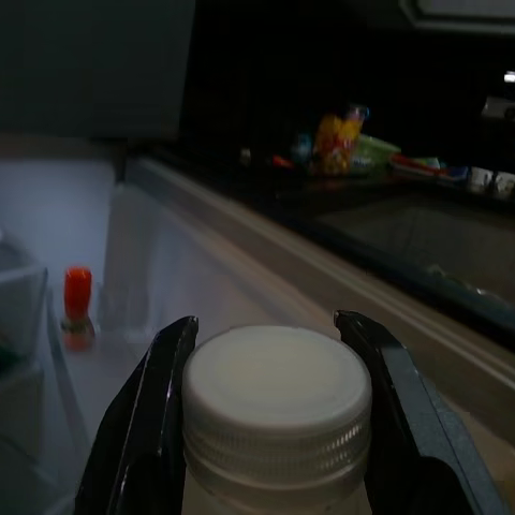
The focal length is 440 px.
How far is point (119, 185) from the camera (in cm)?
52.4
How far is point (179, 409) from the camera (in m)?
0.078
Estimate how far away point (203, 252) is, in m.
0.451
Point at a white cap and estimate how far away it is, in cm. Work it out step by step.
Position in the image: (276, 397)
Opposite edges: (184, 419), (368, 419)
Size in pixels = 368 − 184 = 184 px
Physical size ≈ 3.1 cm
Depth = focal length × physical size / size in pixels = 440 × 3.1 / 184 = 7.4 cm
